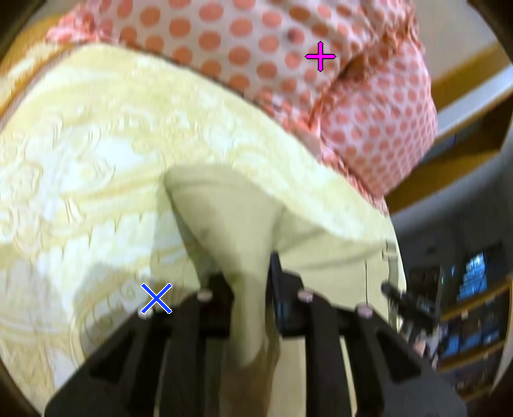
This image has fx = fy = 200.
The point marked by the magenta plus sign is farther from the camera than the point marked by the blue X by 13.3cm.
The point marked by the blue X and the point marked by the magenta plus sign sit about 35.8cm from each other.
